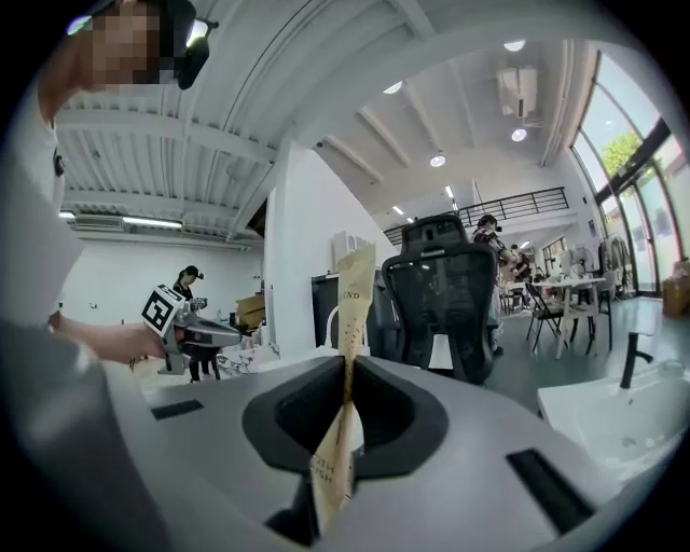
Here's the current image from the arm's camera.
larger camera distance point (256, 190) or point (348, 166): Point (348, 166).
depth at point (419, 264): 69 cm.
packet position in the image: (352, 307)
